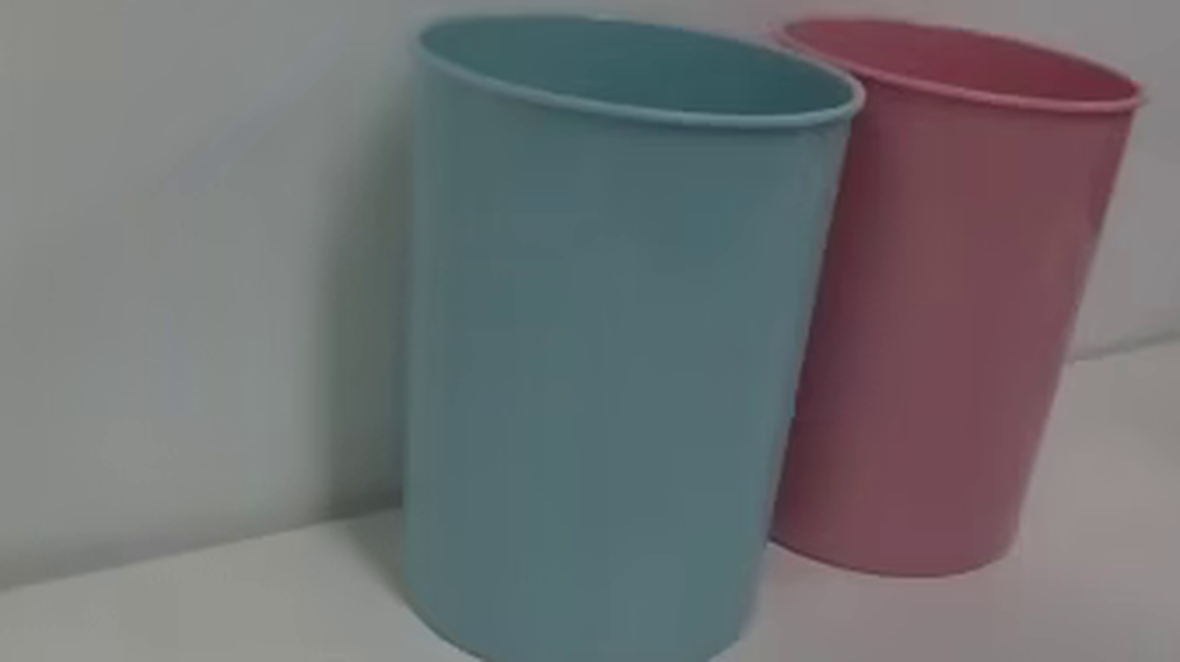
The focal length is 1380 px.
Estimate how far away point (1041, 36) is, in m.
0.74
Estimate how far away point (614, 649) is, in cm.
51.2
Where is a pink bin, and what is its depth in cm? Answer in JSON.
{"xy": [954, 316], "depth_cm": 56.6}
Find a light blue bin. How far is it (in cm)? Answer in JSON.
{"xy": [600, 352], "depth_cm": 46.1}
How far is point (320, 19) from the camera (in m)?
0.52
